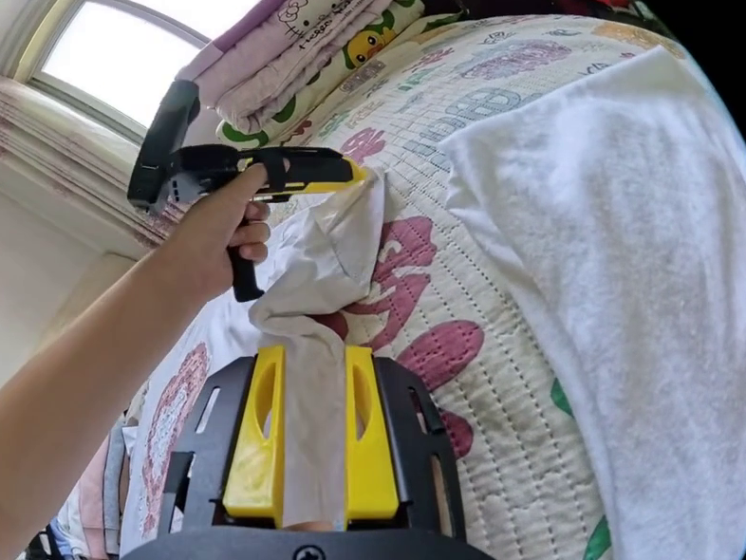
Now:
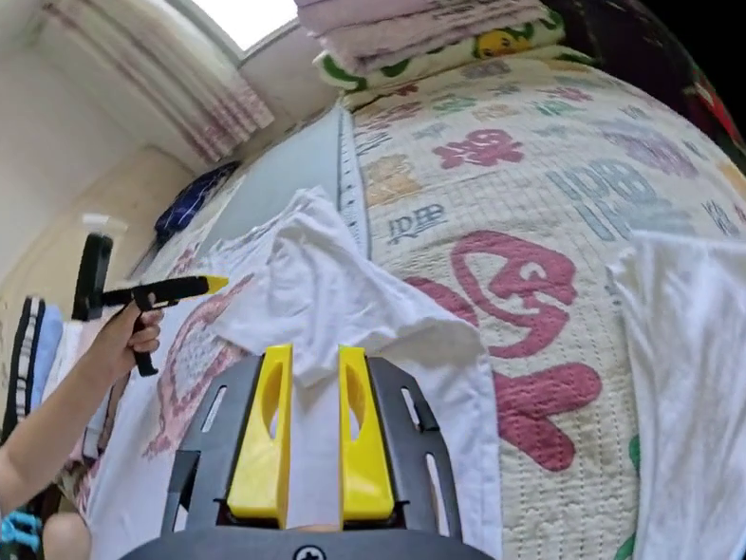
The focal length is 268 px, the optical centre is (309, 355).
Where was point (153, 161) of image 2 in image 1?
[115, 266]
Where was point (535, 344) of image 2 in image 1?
[395, 324]
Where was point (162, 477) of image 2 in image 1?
hidden
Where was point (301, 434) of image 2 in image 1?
hidden
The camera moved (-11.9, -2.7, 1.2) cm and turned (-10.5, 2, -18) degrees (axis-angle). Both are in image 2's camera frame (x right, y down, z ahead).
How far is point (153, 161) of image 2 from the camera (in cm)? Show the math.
Match in image 1: (115, 266)
Lens distortion: too large to triangulate
Depth: about 166.5 cm
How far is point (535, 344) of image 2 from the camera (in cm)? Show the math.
Match in image 1: (395, 324)
Lens distortion: too large to triangulate
Depth: about 17.5 cm
